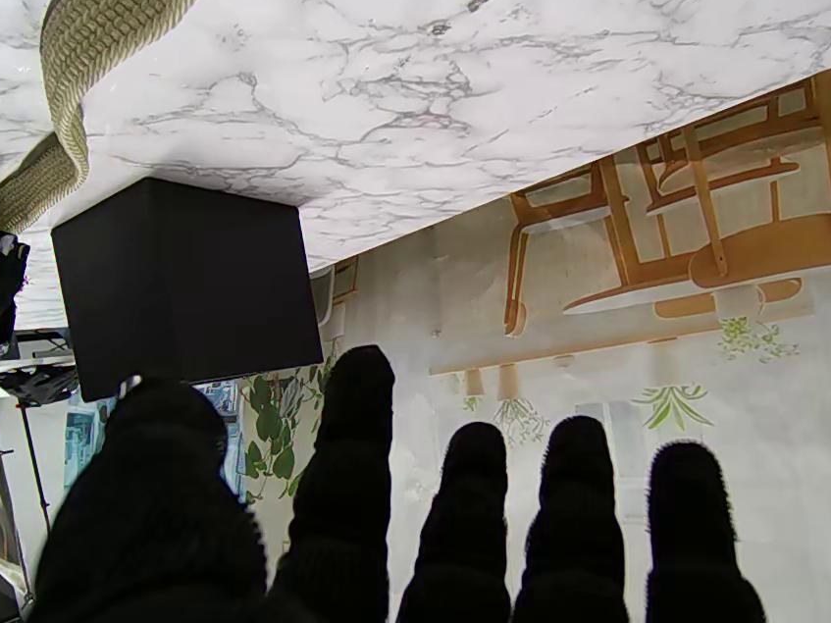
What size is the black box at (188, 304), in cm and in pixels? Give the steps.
True span ≈ 14.6 cm
Endpoints: (167, 182), (202, 382)
Span in the image = √((202 - 167)² + (382 - 182)²) = 203 px
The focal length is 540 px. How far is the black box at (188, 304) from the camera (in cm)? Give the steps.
Depth = focal length · true span / span in the image = 540 · 14.6 / 203 = 38.8 cm
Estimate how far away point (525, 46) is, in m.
0.29
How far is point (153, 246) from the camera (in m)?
0.38
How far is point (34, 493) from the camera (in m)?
3.60
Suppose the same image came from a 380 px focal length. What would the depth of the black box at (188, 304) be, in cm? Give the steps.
Depth = focal length · true span / span in the image = 380 · 14.6 / 203 = 27.3 cm
